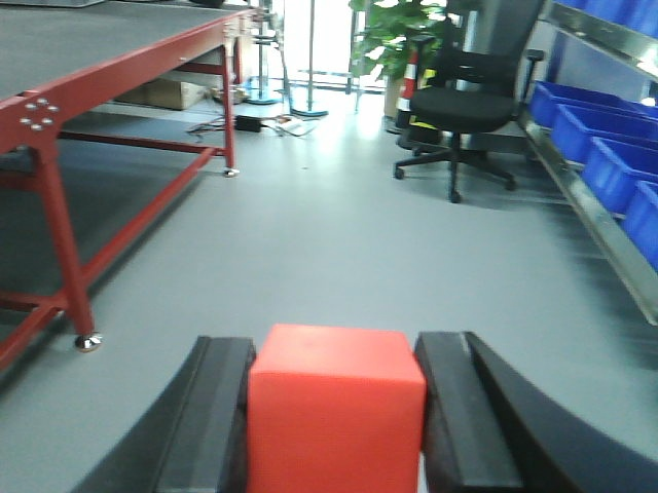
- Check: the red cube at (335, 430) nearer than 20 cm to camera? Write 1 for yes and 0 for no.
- 1
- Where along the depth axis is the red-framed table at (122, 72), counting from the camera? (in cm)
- Roughly 155 cm.
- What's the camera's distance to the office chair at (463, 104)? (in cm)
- It's about 242 cm away.
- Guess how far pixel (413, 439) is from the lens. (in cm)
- Around 9 cm.
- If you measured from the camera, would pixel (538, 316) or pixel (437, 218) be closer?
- It looks like pixel (538, 316) is nearer.
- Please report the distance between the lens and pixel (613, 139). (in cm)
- Looks like 199 cm.
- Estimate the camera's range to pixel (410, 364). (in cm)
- Estimated at 10 cm.
